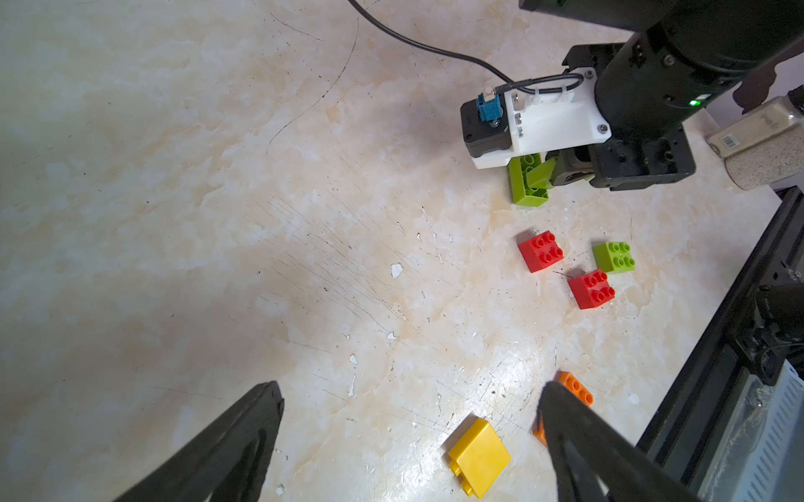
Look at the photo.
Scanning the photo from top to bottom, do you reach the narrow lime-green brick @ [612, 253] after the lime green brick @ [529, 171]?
yes
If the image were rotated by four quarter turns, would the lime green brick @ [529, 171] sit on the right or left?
right
